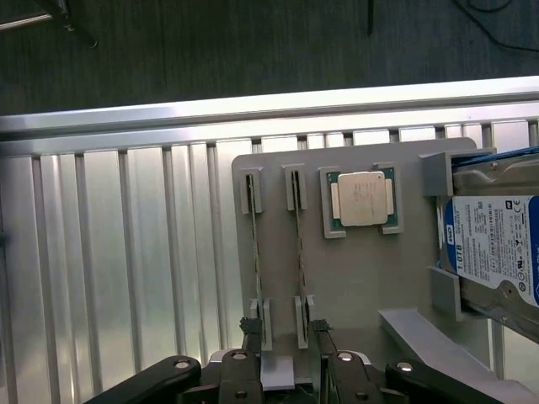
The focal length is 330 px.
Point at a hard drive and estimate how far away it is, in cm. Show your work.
Pixel: (489, 235)
Opposite edges: (488, 156), (488, 316)
Apparent span = 316 - 156 = 160 px
True span ≈ 10.3 cm
Depth = focal length · true span / apparent span = 330 · 10.3 / 160 = 21.2 cm
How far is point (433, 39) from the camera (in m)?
1.125
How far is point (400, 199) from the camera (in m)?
0.268
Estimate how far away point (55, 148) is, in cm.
29.3
